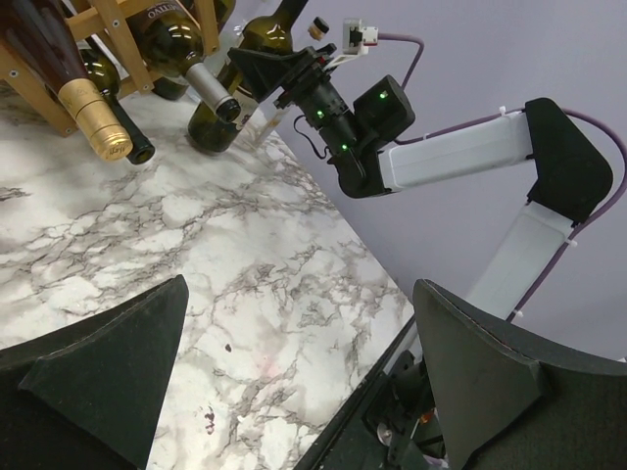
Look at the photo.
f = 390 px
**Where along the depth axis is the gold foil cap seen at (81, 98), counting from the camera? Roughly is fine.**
0.30 meters

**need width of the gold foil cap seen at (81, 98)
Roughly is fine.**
0.03 meters

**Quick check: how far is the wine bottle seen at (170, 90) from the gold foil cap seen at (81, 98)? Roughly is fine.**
0.37 meters

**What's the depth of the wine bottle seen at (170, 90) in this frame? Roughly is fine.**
0.65 meters

